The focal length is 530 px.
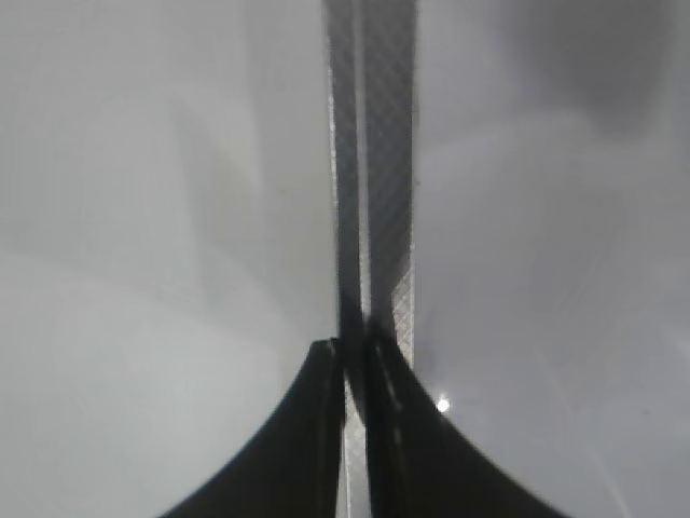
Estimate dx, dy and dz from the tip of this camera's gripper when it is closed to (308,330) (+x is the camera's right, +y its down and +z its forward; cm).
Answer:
(-1.3, -1.1, 2.3)

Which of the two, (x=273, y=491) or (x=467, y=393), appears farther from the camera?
(x=467, y=393)

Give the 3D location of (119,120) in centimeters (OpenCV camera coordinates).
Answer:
(-5.1, -2.8, 12.2)

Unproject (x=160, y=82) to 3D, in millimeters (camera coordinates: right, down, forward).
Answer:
(-41, -35, 119)

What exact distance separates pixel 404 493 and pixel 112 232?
98 mm

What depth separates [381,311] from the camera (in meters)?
0.122

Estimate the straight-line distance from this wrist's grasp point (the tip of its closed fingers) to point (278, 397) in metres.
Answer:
0.039

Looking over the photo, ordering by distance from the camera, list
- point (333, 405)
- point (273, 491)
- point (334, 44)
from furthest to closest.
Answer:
1. point (334, 44)
2. point (333, 405)
3. point (273, 491)

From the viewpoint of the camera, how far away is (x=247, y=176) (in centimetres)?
12.7

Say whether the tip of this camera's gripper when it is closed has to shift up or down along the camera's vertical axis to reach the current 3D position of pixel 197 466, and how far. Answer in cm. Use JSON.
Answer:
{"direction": "down", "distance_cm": 3.2}

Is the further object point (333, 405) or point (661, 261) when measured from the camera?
point (661, 261)

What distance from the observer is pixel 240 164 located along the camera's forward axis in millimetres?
126

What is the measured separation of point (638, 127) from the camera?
124mm

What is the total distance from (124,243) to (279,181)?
42mm

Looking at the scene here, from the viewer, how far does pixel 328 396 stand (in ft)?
0.299

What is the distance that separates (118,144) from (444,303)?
90 mm

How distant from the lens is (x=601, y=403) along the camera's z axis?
154 mm

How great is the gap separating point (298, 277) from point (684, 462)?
13.2cm

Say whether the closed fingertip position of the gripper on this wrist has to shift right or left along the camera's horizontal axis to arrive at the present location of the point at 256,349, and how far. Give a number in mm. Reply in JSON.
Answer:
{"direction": "left", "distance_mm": 27}

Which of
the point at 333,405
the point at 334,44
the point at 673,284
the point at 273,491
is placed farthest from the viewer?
the point at 673,284

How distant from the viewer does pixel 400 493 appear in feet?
0.214

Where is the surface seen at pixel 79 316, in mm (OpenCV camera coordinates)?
(-70, 20, 140)

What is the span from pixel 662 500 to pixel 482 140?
0.437ft

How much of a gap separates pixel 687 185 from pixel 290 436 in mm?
112

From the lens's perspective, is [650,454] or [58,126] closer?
[58,126]

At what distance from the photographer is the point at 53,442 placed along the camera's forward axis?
6.13 inches

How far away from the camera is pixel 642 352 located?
147 millimetres
